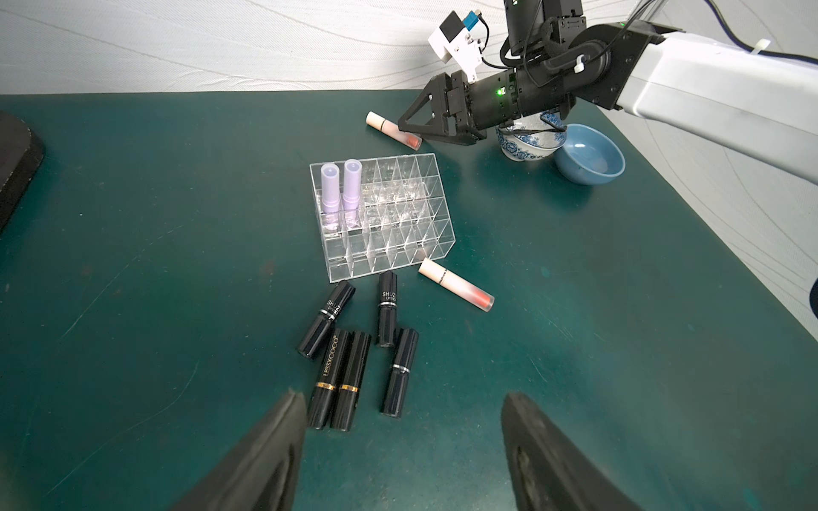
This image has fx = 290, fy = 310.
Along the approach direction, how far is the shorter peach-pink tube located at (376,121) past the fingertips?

0.408 meters

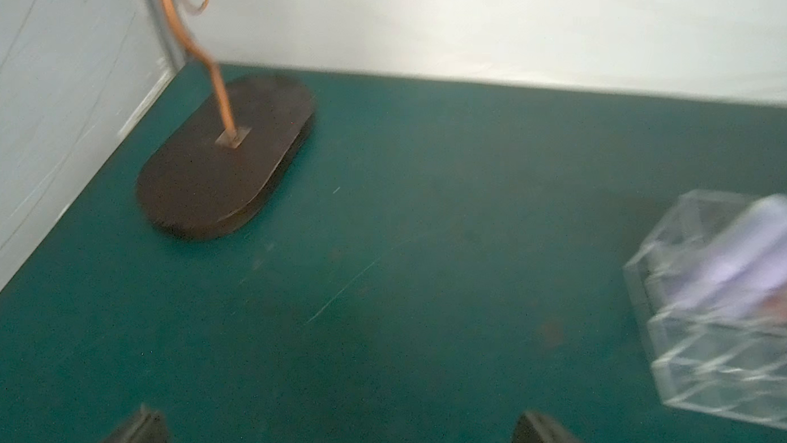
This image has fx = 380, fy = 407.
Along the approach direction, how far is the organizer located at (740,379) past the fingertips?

0.100 meters

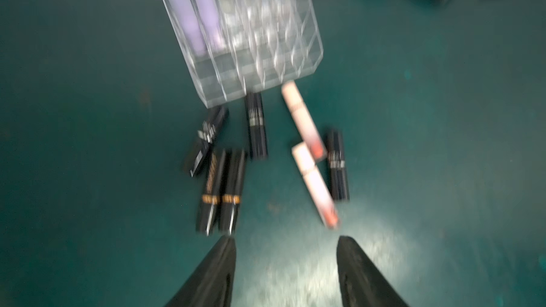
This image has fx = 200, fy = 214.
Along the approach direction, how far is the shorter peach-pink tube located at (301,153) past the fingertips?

0.133 meters

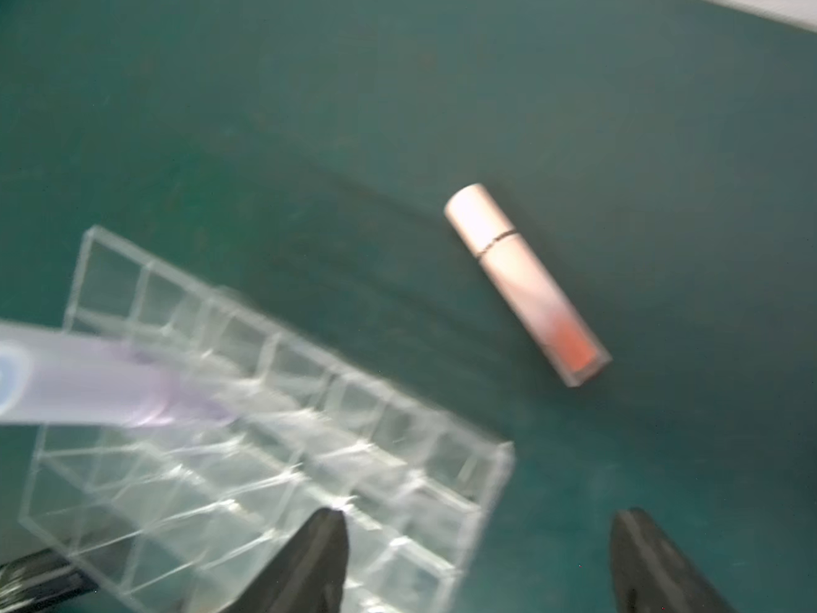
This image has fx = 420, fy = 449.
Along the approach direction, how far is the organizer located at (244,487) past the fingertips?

0.060 meters

